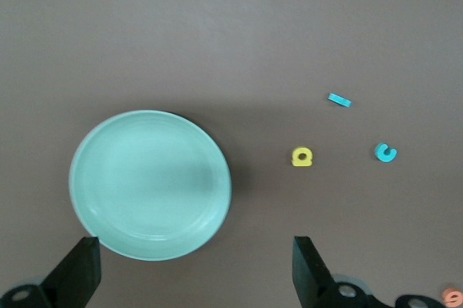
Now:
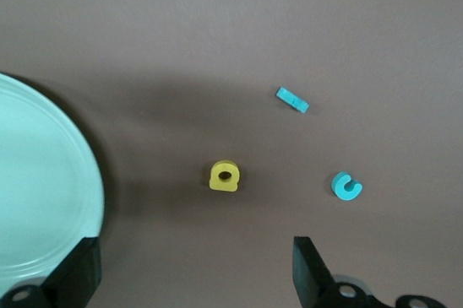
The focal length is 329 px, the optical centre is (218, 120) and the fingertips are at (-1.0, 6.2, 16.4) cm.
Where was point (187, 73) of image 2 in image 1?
[269, 94]
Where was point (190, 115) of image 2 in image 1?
[274, 120]
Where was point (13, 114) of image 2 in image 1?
[171, 135]
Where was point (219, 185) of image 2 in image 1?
[299, 163]
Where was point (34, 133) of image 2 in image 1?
[183, 146]
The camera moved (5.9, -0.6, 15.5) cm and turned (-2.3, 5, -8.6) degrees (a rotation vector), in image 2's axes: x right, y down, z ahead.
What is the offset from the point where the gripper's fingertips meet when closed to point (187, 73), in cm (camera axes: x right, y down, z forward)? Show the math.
Match in image 1: (269, 94)
Lens distortion: small
Corrected for the turn = (269, 94) rotated by (2.3, -5, 8.6) degrees = (244, 87)
Parallax in x = 244 - 187 = 57 px
Pixels from centre = 244 - 218 = 26 px
Depth = (focal length · move right - pixels from centre · move ahead) / parallax = (329 · 5.9 - 26 · 15.5) / 57 = (1941.1 - 403) / 57 = 1538.1 / 57 = 27.0 cm
Right of the camera = (x - centre x) · depth / focal length = (187 - 218) · 27.0 / 329 = -2.5 cm
Down from the camera = (y - centre y) · depth / focal length = (73 - 120) · 27.0 / 329 = -3.9 cm
Offset = (right, down, depth) - fingertips = (-2.5, -3.9, 27.0) - (-1.0, 6.2, 16.4) = (-1.5, -10.1, 10.6) cm
Would the fingertips close on that exact spot? no
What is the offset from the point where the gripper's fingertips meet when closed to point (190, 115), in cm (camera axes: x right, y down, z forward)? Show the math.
Match in image 1: (274, 120)
Lens distortion: small
Corrected for the turn = (274, 120) rotated by (2.3, -5, 8.6) degrees = (245, 113)
Parallax in x = 245 - 190 = 55 px
Pixels from centre = 245 - 218 = 27 px
Depth = (focal length · move right - pixels from centre · move ahead) / parallax = (329 · 5.9 - 27 · 15.5) / 55 = (1941.1 - 418.5) / 55 = 1522.6 / 55 = 27.7 cm
Right of the camera = (x - centre x) · depth / focal length = (190 - 218) · 27.7 / 329 = -2.4 cm
Down from the camera = (y - centre y) · depth / focal length = (115 - 120) · 27.7 / 329 = -0.4 cm
Offset = (right, down, depth) - fingertips = (-2.4, -0.4, 27.7) - (-1.0, 6.2, 16.4) = (-1.4, -6.6, 11.3) cm
Would the fingertips close on that exact spot? no
